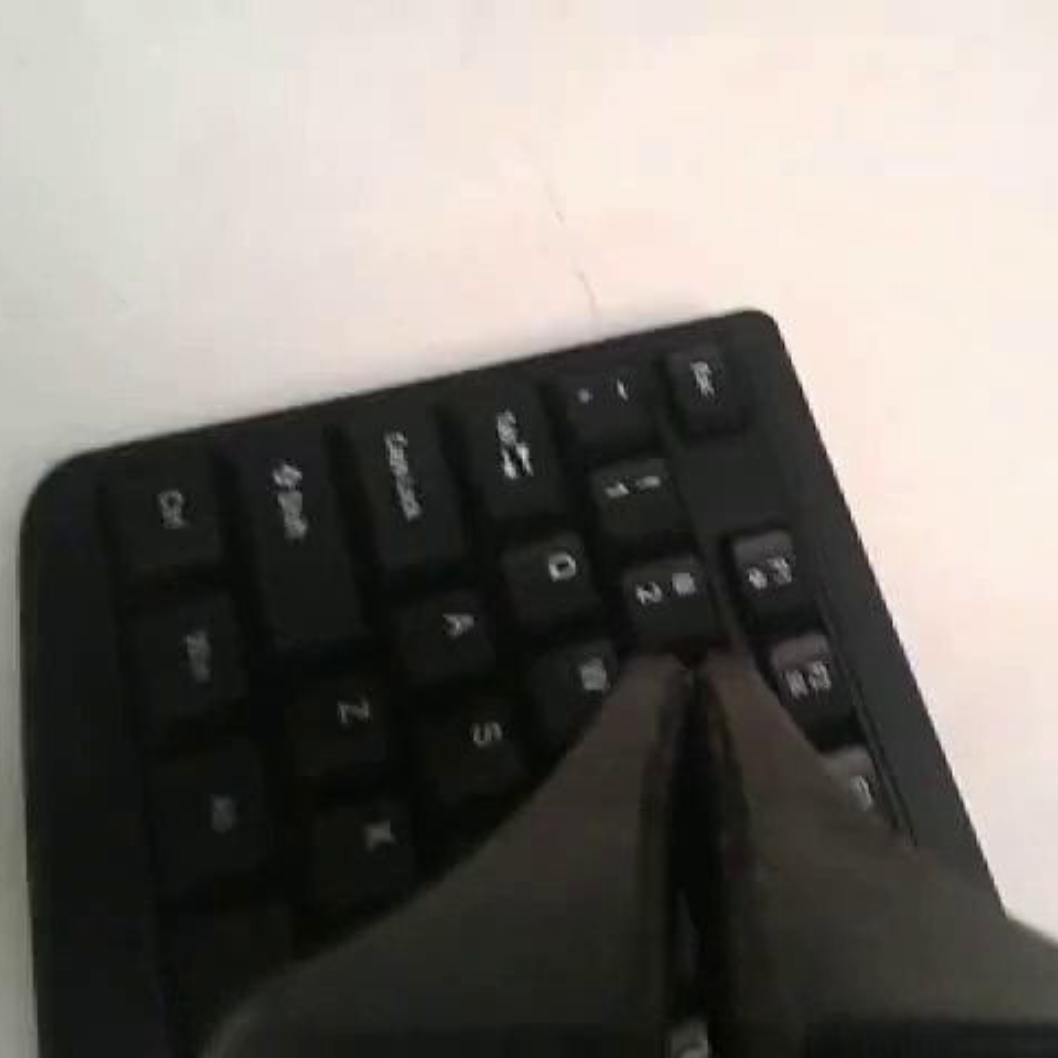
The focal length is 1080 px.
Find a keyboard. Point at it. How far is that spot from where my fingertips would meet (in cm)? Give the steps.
Where the fingertips would meet: at (684, 790), depth ~ 12.0 cm
Keyboard: at (322, 629), depth ~ 17.8 cm
Forward = object depth - fingertip depth = 17.8 - 12.0 = 5.8 cm
Right of the fingertips ~ -5.8 cm
Down from the fingertips ~ -1.0 cm
Straight-line distance = sqrt(forward**2 + right**2 + down**2) = sqrt(5.8**2 + (-5.8)**2 + (-1.0)**2) = 8.3 cm
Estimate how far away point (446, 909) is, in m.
0.067
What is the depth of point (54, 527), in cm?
18.3
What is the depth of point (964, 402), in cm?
23.7
